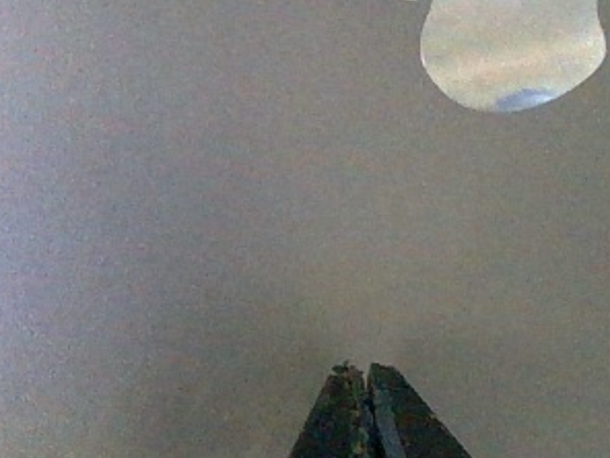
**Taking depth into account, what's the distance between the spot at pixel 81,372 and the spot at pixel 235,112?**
about 1.6 inches

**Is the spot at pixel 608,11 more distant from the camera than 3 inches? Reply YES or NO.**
YES

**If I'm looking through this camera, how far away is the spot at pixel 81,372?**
about 4.3 inches

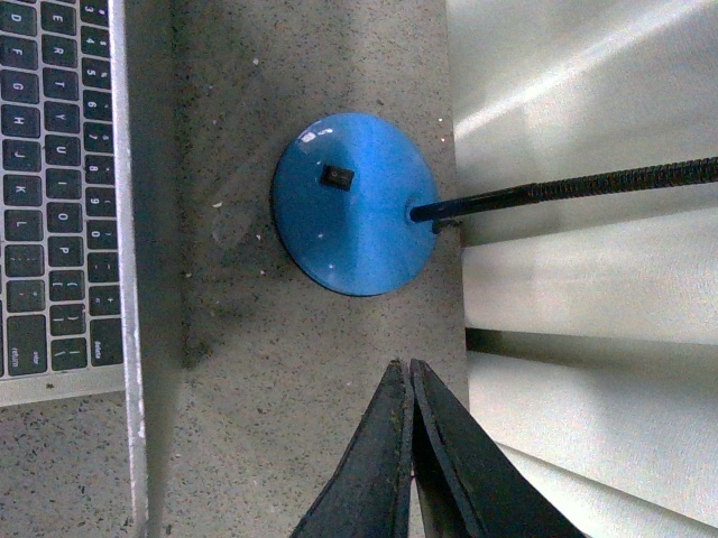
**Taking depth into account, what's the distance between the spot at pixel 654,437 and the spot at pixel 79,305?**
about 13.1 inches

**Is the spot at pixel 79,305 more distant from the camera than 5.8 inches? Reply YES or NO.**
YES

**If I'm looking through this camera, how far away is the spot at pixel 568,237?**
about 12.4 inches

